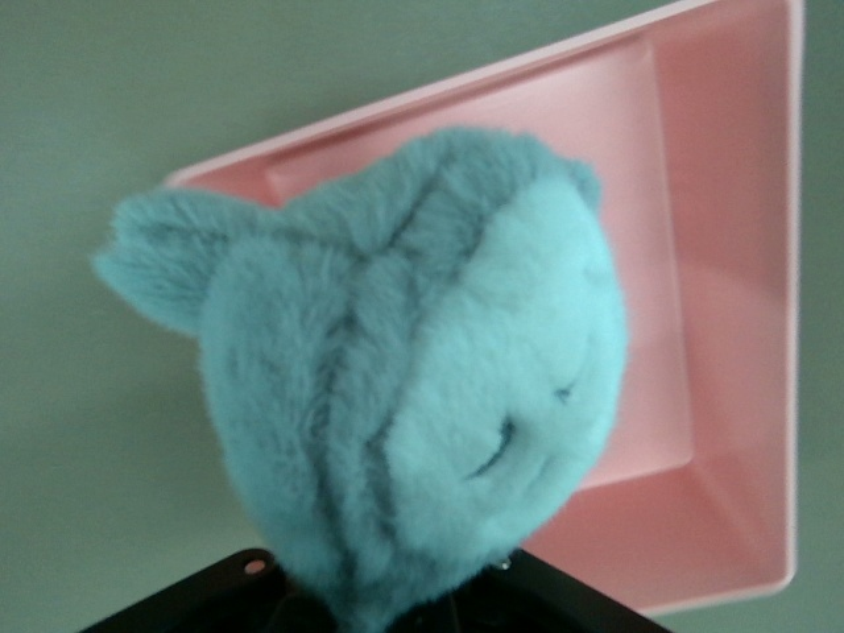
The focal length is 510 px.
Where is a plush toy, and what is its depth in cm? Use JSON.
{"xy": [412, 335], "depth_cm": 6.4}
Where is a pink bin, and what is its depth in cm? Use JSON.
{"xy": [675, 98], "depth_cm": 25.9}
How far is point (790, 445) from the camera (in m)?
0.257
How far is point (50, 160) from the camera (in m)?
0.288
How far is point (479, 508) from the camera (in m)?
0.065
